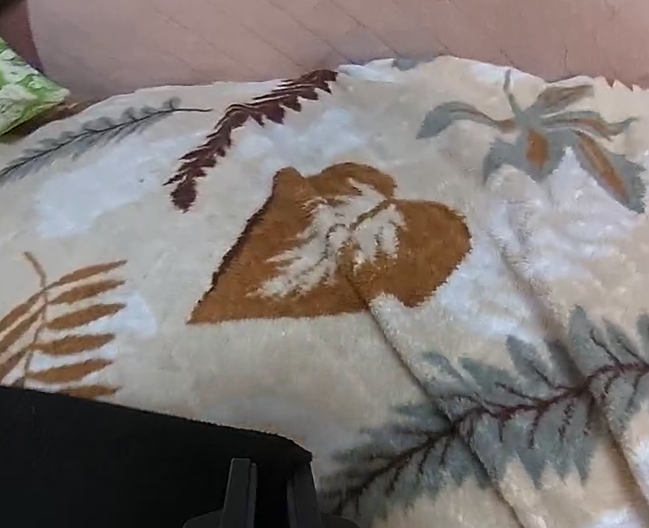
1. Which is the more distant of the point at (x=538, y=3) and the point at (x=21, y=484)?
point at (x=538, y=3)
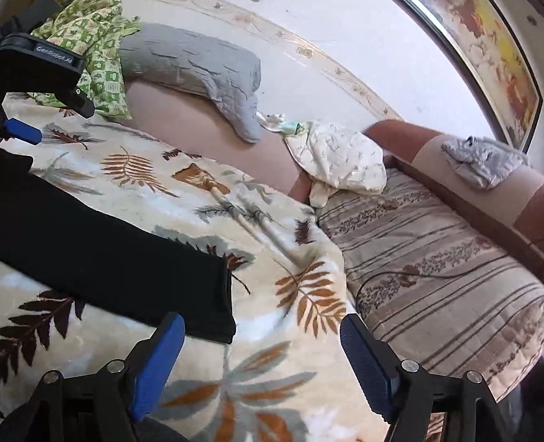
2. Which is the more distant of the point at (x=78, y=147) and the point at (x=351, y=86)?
point at (x=351, y=86)
